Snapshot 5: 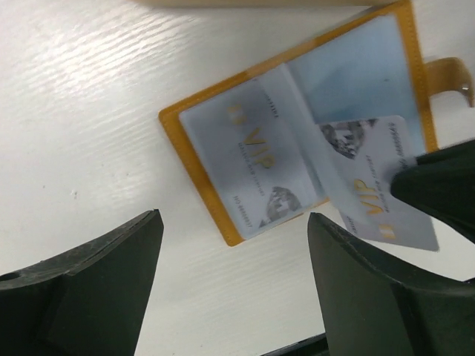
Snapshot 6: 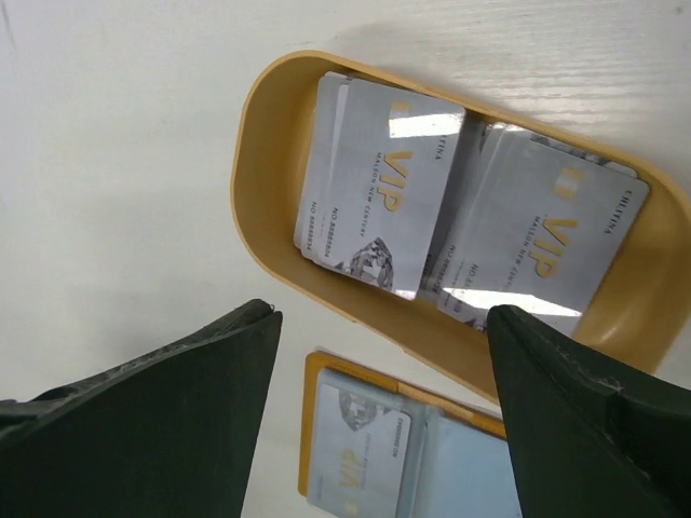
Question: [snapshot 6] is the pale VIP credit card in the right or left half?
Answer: Right.

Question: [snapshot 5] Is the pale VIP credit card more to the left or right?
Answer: Right.

